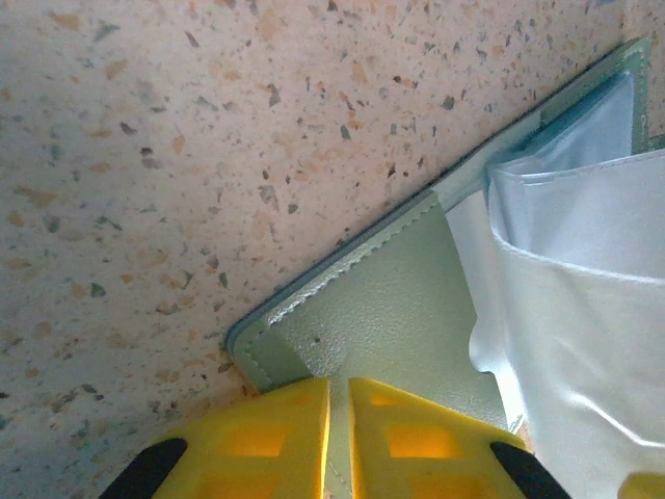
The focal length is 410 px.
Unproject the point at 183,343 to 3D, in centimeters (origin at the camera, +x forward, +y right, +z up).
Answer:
(7.5, -2.8, -1.8)

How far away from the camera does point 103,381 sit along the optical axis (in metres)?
0.069

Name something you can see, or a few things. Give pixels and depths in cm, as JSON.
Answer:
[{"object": "card holder", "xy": [363, 312], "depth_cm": 9.3}]

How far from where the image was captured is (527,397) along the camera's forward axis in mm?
138

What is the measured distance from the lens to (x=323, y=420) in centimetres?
7.1

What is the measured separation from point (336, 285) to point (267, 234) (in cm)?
1.9

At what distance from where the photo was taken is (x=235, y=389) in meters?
0.084

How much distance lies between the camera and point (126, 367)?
0.070 m

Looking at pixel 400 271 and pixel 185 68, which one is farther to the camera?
pixel 400 271

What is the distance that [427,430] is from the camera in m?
0.069

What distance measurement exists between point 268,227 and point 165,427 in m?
0.043

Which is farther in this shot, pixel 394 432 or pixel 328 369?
pixel 328 369

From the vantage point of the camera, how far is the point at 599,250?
0.119 metres

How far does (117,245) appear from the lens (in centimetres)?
6.5

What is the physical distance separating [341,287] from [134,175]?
0.046 meters

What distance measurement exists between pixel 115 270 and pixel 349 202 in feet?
0.155

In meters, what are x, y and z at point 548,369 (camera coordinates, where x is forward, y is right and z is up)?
(0.130, 0.070, -0.039)
